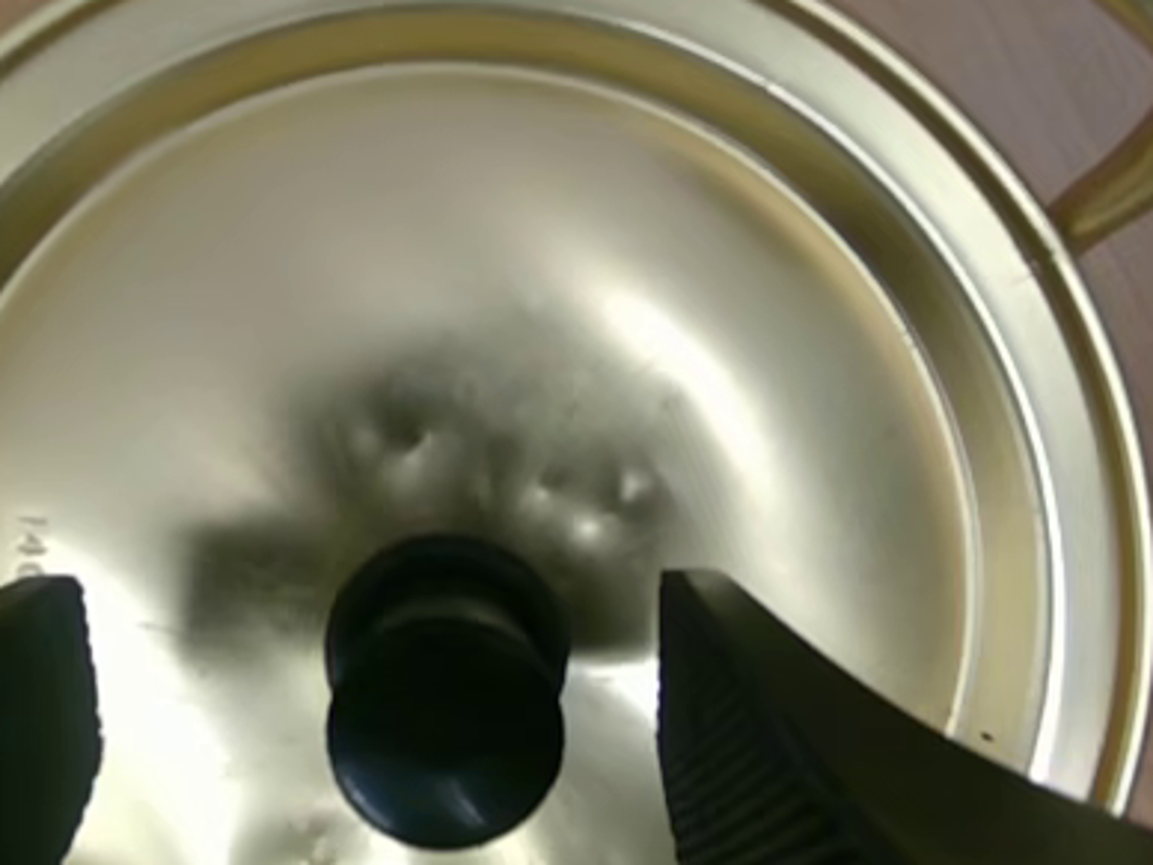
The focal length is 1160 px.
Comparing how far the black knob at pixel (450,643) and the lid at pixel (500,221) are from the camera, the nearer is the black knob.
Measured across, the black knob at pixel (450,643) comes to 22 mm.
